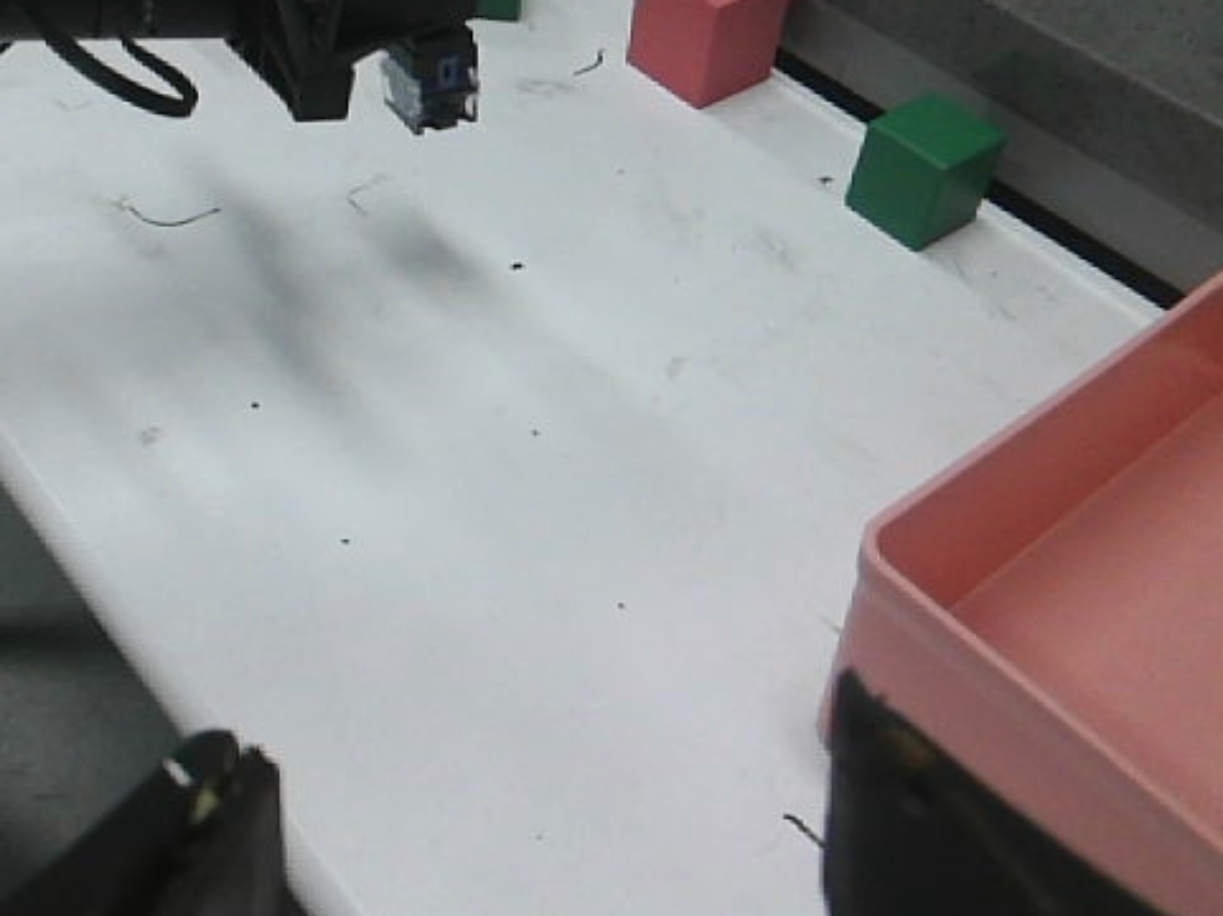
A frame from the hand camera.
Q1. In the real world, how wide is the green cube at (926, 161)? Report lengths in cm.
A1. 6.4

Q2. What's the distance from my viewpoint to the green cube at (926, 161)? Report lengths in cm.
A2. 59.4

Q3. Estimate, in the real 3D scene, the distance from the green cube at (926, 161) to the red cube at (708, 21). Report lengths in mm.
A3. 144

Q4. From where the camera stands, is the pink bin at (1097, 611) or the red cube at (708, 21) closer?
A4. pink bin

